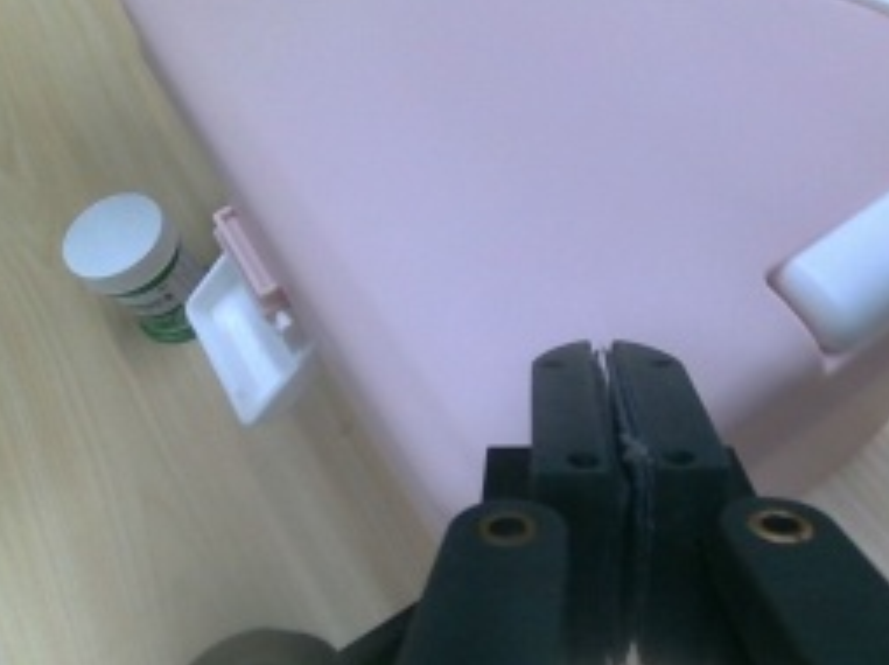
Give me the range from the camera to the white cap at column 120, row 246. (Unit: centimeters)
28.8
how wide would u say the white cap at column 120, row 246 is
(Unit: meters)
0.038
